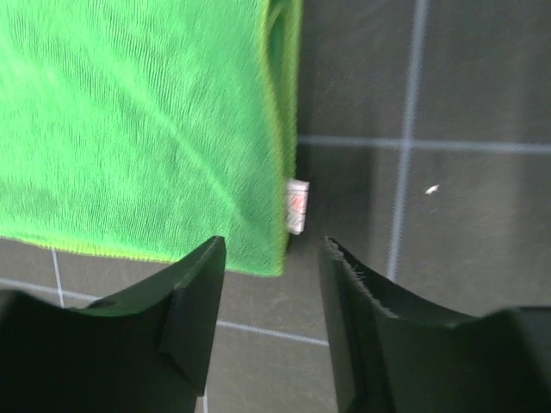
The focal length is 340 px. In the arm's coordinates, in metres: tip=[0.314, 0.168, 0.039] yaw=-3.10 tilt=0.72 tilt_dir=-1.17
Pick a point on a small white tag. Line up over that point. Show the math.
Small white tag: at (297, 188)
Spot straight below the gripper: (277, 239)
Error right in the image: about 0.008 m
Error up in the image: about 0.025 m
Image right, in the arm's axes = (cos(yaw), sin(yaw)) = (cos(-3.10), sin(-3.10)) = (-0.999, -0.042)
Image up, in the arm's axes = (-sin(yaw), cos(yaw)) = (0.042, -0.999)
Move = error right * image right + error up * image up = 0.008 * (-0.999, -0.042) + 0.025 * (0.042, -0.999) = (-0.007, -0.025) m
Goal = tip + move = (0.314, 0.168) + (-0.007, -0.025) = (0.307, 0.143) m
Distance to move = sqrt((-0.007)^2 + (-0.025)^2) = 0.026 m
Lined up already (within 0.02 m)? 0.026 >= 0.02, so no
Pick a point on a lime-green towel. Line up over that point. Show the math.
Lime-green towel: at (148, 111)
Spot straight below the gripper: (277, 239)
Error right in the image: about -0.067 m
Error up in the image: about 0.060 m
Image right, in the arm's axes = (cos(yaw), sin(yaw)) = (cos(-3.10), sin(-3.10)) = (-0.999, -0.042)
Image up, in the arm's axes = (-sin(yaw), cos(yaw)) = (0.042, -0.999)
Move = error right * image right + error up * image up = -0.067 * (-0.999, -0.042) + 0.060 * (0.042, -0.999) = (0.069, -0.057) m
Goal = tip + move = (0.314, 0.168) + (0.069, -0.057) = (0.383, 0.111) m
Distance to move = sqrt(0.069^2 + (-0.057)^2) = 0.089 m
Lined up already (within 0.02 m)? 0.089 >= 0.02, so no
